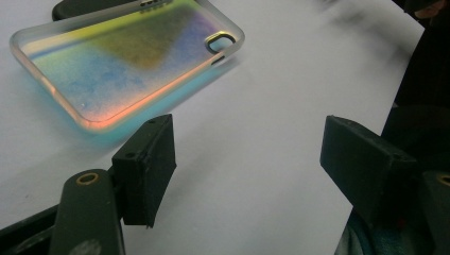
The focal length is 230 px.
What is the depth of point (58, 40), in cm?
15.4
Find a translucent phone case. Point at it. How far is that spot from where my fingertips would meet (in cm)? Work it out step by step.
Where the fingertips would meet: pixel (245, 140), depth ~ 11.2 cm
Translucent phone case: pixel (109, 57), depth ~ 16.2 cm
Forward = object depth - fingertip depth = 16.2 - 11.2 = 5.0 cm
Right of the fingertips ~ -9.2 cm
Down from the fingertips ~ -5.6 cm
Straight-line distance = sqrt(forward**2 + right**2 + down**2) = sqrt(5.0**2 + (-9.2)**2 + (-5.6)**2) = 11.9 cm
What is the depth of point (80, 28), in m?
0.16
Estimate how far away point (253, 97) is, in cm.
19.5
